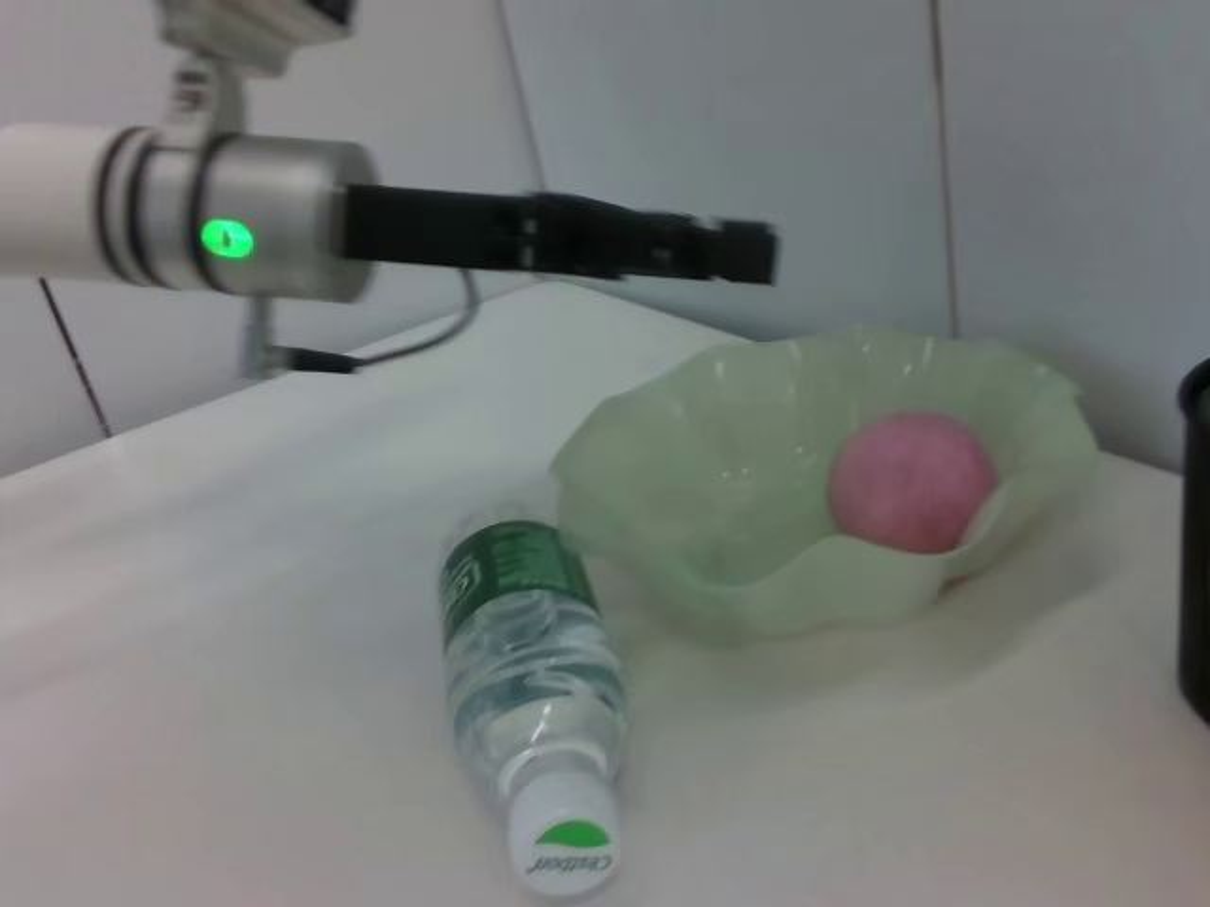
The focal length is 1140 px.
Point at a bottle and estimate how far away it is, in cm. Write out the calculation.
Pixel: (535, 698)
Endpoints: (451, 714), (621, 686)
Span in the image = sqrt((621 - 451)^2 + (714 - 686)^2) = 172 px
Actual span ≈ 5.6 cm
Depth = focal length * actual span / span in the image = 1140 * 5.6 / 172 = 37.1 cm
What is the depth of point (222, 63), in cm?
39.2
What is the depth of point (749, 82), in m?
0.654
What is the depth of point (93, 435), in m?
0.819
